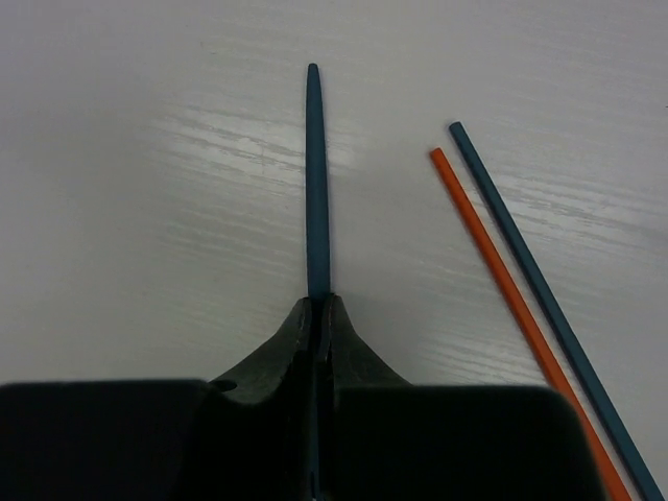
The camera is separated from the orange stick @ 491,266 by 14.3 cm.
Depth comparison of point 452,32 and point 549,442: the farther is point 452,32.
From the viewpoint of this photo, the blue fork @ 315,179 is 14.2 cm away.
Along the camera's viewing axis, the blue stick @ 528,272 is 14.2 cm out.
